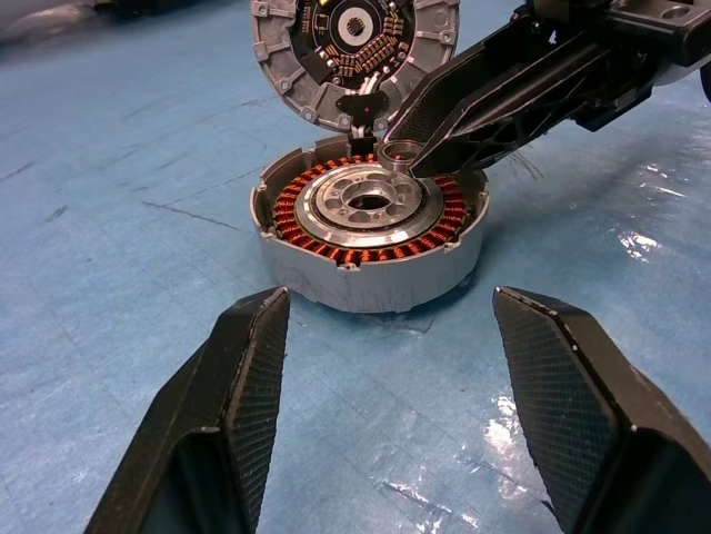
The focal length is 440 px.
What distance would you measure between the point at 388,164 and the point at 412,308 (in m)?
0.057

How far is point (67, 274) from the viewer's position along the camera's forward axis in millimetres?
200

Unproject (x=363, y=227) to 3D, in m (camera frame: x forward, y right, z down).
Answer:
(0.165, 0.003, -0.016)

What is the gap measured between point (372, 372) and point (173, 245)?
11.8 cm

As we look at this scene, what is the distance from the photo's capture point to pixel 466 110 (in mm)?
146

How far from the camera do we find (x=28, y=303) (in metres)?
0.187

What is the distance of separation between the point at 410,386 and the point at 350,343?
0.091 ft

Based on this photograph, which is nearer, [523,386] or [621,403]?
[621,403]

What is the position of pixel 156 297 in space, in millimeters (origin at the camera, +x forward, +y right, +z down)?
(185, -84, 11)

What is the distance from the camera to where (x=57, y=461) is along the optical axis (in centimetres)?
13.6

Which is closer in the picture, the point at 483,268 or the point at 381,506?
the point at 381,506

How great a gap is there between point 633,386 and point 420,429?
8.1 centimetres

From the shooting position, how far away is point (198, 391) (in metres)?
0.066

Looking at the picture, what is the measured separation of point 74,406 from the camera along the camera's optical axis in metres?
0.149

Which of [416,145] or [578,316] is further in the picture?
[416,145]

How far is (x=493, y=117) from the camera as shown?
0.143 m

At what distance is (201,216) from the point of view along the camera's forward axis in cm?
22.5

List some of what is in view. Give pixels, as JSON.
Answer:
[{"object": "small ring", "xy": [398, 154]}]
